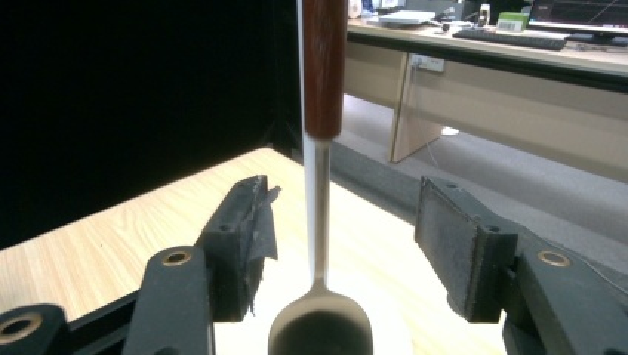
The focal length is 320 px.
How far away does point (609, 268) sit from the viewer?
131.0cm

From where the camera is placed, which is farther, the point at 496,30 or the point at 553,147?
the point at 496,30

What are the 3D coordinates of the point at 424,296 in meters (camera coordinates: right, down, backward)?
(0.149, 0.161, -0.432)

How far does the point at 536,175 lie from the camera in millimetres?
1896

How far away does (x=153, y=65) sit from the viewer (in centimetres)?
103.9

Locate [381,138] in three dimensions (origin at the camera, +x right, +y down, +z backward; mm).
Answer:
(489, -281, -2320)

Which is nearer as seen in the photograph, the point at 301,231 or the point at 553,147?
the point at 301,231

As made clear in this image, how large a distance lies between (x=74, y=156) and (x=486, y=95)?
1.639 metres

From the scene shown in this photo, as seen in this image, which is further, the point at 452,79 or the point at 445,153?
the point at 445,153

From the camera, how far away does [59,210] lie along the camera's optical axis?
39.24 inches

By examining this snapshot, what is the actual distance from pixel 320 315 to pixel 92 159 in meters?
1.061

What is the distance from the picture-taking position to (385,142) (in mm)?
2261

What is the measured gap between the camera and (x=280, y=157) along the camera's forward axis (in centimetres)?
75.3

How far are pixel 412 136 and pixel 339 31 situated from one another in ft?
6.583

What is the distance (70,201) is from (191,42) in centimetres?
65.3

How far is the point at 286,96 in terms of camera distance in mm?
1521

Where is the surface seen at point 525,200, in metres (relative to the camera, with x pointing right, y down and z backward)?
(1.123, 0.123, -1.697)

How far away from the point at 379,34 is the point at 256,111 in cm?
60.7

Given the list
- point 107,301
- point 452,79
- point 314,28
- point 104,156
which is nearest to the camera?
point 314,28

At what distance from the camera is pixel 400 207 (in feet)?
5.475

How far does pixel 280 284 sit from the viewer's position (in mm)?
449

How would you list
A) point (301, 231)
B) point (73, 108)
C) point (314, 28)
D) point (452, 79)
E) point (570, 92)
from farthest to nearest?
point (452, 79) → point (570, 92) → point (73, 108) → point (301, 231) → point (314, 28)

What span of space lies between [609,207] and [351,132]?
153.1cm
